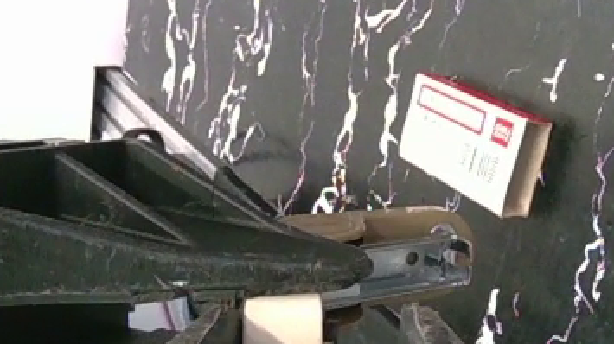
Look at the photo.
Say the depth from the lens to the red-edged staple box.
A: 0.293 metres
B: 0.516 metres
A: 0.293 metres
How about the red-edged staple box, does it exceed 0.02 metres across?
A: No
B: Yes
B: Yes
